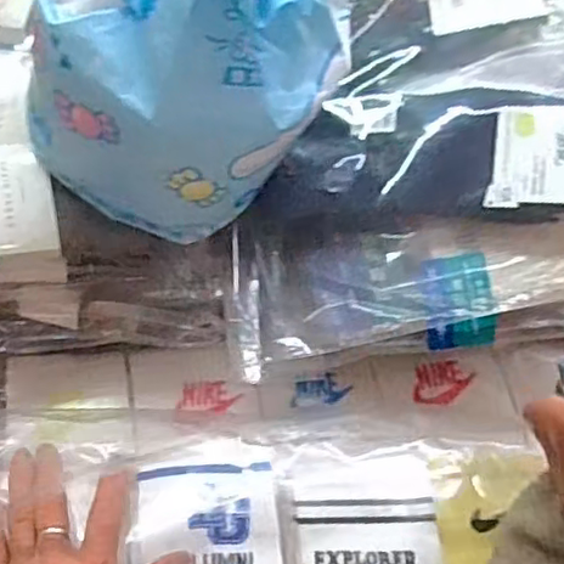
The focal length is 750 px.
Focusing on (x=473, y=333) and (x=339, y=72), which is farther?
(x=473, y=333)

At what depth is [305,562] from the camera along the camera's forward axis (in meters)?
0.42

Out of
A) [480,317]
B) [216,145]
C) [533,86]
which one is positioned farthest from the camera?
[533,86]

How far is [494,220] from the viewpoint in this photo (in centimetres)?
50.2

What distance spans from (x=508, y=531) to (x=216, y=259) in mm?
240

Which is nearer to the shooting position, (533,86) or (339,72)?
(339,72)

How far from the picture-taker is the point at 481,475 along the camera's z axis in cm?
47.5

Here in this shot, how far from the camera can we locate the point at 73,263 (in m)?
0.47

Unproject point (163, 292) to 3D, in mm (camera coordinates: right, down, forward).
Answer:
(-77, 7, 487)

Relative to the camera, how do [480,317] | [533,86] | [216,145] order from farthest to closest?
[533,86] > [480,317] > [216,145]

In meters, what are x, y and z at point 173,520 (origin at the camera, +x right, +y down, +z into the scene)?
(-0.062, 0.138, 0.418)

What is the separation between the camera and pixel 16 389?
0.49 meters

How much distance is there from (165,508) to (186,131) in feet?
0.69

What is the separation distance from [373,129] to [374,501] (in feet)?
0.79

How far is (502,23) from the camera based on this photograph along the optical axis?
0.56 meters

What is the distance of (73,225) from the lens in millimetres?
467

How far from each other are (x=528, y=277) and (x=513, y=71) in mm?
153

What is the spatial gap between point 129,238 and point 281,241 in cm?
10.2

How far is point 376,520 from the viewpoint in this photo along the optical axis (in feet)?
1.43

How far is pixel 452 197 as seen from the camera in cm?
50.2

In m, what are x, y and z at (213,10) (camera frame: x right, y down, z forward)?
(-0.034, -0.126, 0.374)

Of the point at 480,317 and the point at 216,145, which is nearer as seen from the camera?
the point at 216,145

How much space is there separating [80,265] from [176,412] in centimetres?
11.4
